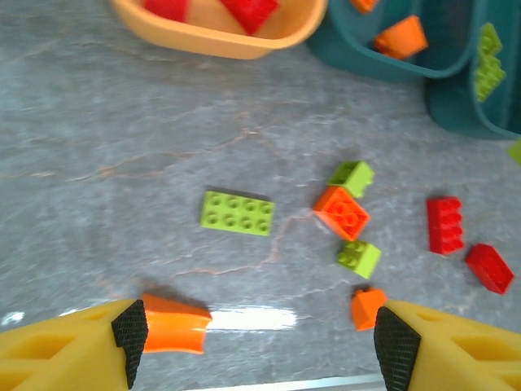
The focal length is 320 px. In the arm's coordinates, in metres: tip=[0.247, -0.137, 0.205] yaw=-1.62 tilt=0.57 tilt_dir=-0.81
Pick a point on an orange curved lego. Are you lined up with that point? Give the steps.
Orange curved lego: at (177, 325)
Where the gripper would land: (171, 227)
Offset right in the picture ≈ 0.000 m
Offset up in the picture ≈ -0.077 m
Picture right, in the arm's axes = (cos(yaw), sin(yaw)) = (cos(-1.62), sin(-1.62)) = (-0.049, -0.999)
Picture up, in the arm's axes = (-sin(yaw), cos(yaw)) = (0.999, -0.049)
Move = offset right · picture right + offset up · picture up = 0.000 · (-0.049, -0.999) + (-0.077) · (0.999, -0.049) = (-0.077, 0.004) m
Target = tip + move = (0.247, -0.137) + (-0.077, 0.004) = (0.170, -0.133) m
Distance to move = √((-0.077)² + 0.004²) = 0.077 m
Lined up (within 0.02 m)? 0.077 ≥ 0.02, so no
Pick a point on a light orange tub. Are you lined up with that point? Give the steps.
Light orange tub: at (210, 32)
Where the gripper would land: (171, 227)
Offset right in the picture ≈ 0.020 m
Offset up in the picture ≈ 0.139 m
Picture right, in the arm's axes = (cos(yaw), sin(yaw)) = (cos(-1.62), sin(-1.62)) = (-0.049, -0.999)
Picture up, in the arm's axes = (-sin(yaw), cos(yaw)) = (0.999, -0.049)
Move = offset right · picture right + offset up · picture up = 0.020 · (-0.049, -0.999) + 0.139 · (0.999, -0.049) = (0.138, -0.027) m
Target = tip + move = (0.247, -0.137) + (0.138, -0.027) = (0.385, -0.164) m
Distance to move = √(0.138² + (-0.027)²) = 0.141 m
Lined up (within 0.02 m)? 0.141 ≥ 0.02, so no
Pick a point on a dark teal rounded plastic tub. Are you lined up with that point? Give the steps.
Dark teal rounded plastic tub: at (343, 40)
Where the gripper would land: (171, 227)
Offset right in the picture ≈ 0.128 m
Offset up in the picture ≈ 0.149 m
Picture right, in the arm's axes = (cos(yaw), sin(yaw)) = (cos(-1.62), sin(-1.62)) = (-0.049, -0.999)
Picture up, in the arm's axes = (-sin(yaw), cos(yaw)) = (0.999, -0.049)
Move = offset right · picture right + offset up · picture up = 0.128 · (-0.049, -0.999) + 0.149 · (0.999, -0.049) = (0.143, -0.135) m
Target = tip + move = (0.247, -0.137) + (0.143, -0.135) = (0.390, -0.272) m
Distance to move = √(0.143² + (-0.135)²) = 0.197 m
Lined up (within 0.02 m)? 0.197 ≥ 0.02, so no
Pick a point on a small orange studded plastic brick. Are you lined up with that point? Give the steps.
Small orange studded plastic brick: at (337, 209)
Where the gripper would land: (171, 227)
Offset right in the picture ≈ 0.157 m
Offset up in the picture ≈ 0.009 m
Picture right, in the arm's axes = (cos(yaw), sin(yaw)) = (cos(-1.62), sin(-1.62)) = (-0.049, -0.999)
Picture up, in the arm's axes = (-sin(yaw), cos(yaw)) = (0.999, -0.049)
Move = offset right · picture right + offset up · picture up = 0.157 · (-0.049, -0.999) + 0.009 · (0.999, -0.049) = (0.001, -0.157) m
Target = tip + move = (0.247, -0.137) + (0.001, -0.157) = (0.248, -0.294) m
Distance to move = √(0.001² + (-0.157)²) = 0.157 m
Lined up (within 0.02 m)? 0.157 ≥ 0.02, so no
